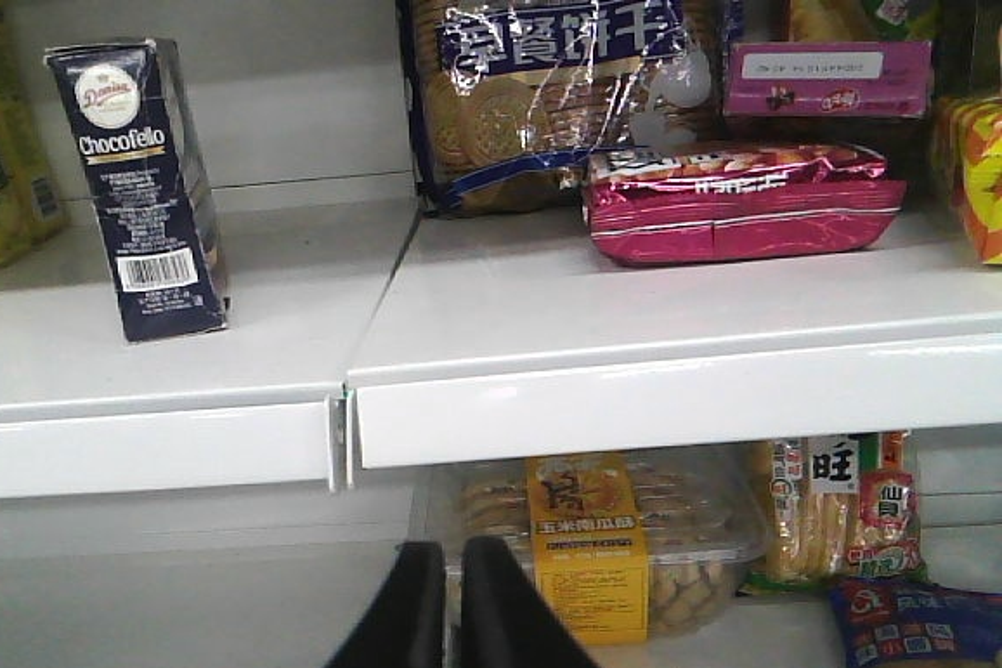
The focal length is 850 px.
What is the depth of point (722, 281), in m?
0.344
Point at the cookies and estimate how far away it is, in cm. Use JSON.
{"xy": [153, 183], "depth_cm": 34.6}
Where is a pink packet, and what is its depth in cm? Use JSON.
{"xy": [742, 202], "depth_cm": 35.0}
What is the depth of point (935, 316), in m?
0.281
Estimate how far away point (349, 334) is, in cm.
36.1
